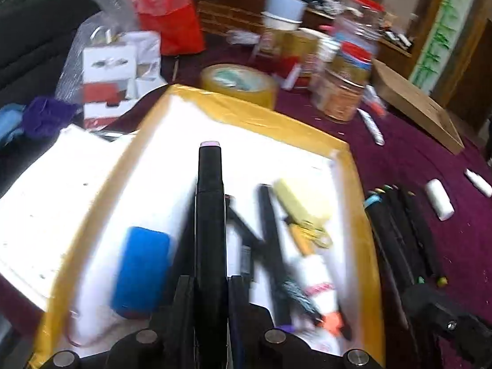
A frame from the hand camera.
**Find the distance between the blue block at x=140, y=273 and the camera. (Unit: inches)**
approx. 7.1 in

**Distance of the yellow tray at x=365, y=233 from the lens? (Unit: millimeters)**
approx. 227 mm

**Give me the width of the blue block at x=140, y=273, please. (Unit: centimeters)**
approx. 3.6 cm

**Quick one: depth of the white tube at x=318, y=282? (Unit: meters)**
approx. 0.194 m

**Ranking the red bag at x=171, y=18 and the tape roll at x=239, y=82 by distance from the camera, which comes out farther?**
the red bag

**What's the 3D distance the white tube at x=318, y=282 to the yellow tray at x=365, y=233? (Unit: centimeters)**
approx. 7.8 cm

